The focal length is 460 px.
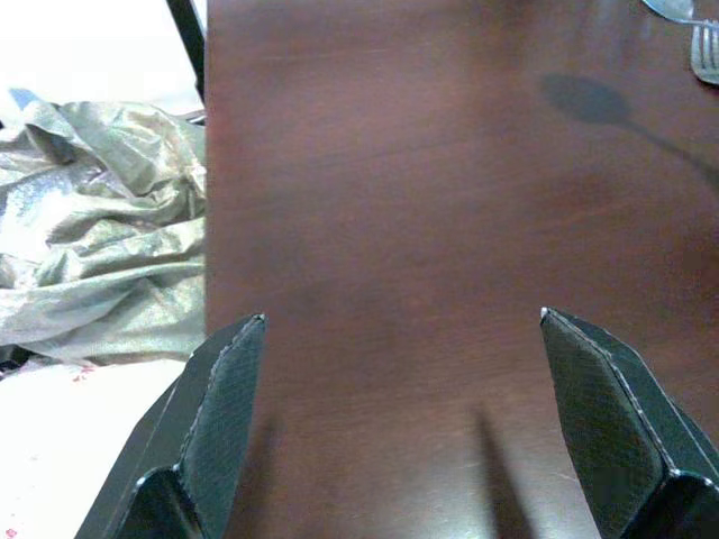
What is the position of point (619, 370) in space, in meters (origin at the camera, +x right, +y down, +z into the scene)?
(0.044, 0.018, 0.079)

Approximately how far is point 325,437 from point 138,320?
62.0cm

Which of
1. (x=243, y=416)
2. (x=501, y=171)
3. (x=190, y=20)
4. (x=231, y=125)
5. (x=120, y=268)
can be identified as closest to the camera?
(x=243, y=416)

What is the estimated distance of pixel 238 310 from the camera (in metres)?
0.193

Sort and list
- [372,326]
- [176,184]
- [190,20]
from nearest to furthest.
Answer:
[372,326], [176,184], [190,20]

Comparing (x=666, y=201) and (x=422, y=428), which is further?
(x=666, y=201)

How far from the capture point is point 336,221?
221mm

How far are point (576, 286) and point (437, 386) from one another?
0.070 meters

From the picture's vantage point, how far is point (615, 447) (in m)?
0.076

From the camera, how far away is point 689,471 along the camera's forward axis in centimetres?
6.2

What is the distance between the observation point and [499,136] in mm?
250

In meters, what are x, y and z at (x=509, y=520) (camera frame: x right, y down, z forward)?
(0.041, 0.072, 0.130)

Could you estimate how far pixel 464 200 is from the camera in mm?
219

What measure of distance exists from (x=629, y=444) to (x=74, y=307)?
2.281 feet

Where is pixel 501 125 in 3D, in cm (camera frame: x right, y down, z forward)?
(7.7, -8.0, 25.6)

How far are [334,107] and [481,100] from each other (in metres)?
0.091

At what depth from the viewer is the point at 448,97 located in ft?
0.927

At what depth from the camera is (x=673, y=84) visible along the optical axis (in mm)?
261

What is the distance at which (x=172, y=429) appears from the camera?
0.069 metres

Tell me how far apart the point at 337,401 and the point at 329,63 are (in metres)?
0.262

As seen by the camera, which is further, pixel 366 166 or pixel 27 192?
pixel 27 192
